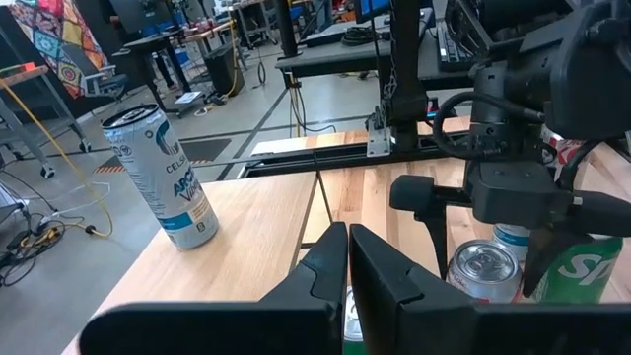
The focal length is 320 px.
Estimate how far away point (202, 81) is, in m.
4.778
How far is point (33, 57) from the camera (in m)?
3.921
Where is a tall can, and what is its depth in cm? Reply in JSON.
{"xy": [141, 137], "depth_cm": 29.0}
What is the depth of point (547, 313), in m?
0.035
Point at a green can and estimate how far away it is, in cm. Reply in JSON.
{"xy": [575, 280], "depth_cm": 31.8}
